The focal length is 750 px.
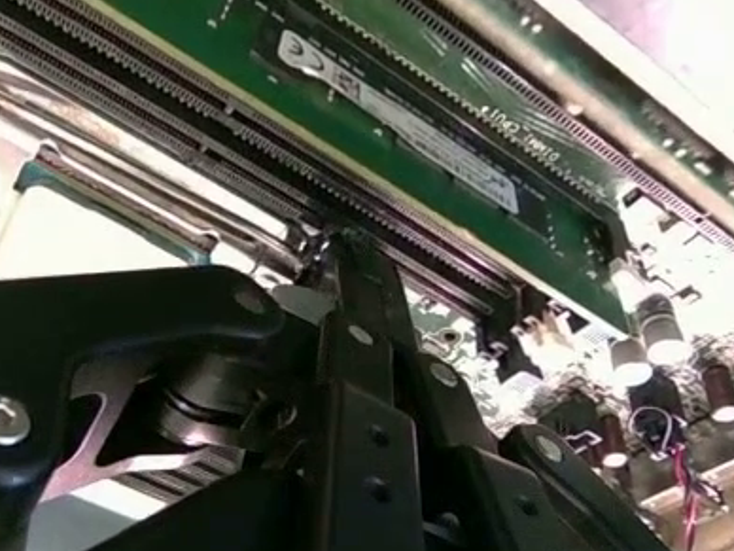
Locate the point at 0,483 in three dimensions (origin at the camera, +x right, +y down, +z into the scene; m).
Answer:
(-0.034, 0.019, 0.066)

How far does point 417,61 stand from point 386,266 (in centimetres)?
3.8

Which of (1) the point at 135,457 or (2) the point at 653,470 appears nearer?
(1) the point at 135,457

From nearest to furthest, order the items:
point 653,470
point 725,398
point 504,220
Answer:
point 504,220
point 725,398
point 653,470

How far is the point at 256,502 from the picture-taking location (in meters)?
0.081

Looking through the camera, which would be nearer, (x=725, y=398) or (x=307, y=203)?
(x=307, y=203)

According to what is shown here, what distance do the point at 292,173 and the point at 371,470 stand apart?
0.079 m

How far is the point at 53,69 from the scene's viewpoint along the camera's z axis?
13.4 centimetres

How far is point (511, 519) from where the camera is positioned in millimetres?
89

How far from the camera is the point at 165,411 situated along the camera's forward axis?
10.7 centimetres

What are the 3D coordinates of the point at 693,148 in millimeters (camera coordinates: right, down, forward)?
(26, -10, 64)

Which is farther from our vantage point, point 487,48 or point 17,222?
point 17,222

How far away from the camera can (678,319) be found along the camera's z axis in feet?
0.569

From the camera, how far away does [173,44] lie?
99 millimetres

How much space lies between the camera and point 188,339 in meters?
0.099

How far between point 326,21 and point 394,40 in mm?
12

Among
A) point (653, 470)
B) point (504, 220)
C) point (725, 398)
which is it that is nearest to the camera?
point (504, 220)

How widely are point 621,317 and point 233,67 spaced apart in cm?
7.8

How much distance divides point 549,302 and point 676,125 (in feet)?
0.300

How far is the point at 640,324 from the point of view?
17.4 centimetres

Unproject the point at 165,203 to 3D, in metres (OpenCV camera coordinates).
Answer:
(-0.042, -0.015, 0.154)

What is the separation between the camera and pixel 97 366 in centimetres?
8.7
